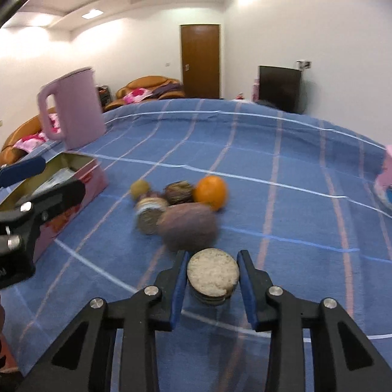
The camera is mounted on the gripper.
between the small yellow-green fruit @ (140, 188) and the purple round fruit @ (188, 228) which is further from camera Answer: The small yellow-green fruit is deeper.
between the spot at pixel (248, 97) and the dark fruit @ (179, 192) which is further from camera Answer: The spot at pixel (248, 97) is deeper.
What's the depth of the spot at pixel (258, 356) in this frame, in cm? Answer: 8.5cm from the camera.
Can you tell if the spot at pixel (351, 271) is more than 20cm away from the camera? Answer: no
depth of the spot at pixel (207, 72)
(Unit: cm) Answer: 361.5cm or so.
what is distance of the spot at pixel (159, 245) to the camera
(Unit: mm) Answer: It's 170mm away.
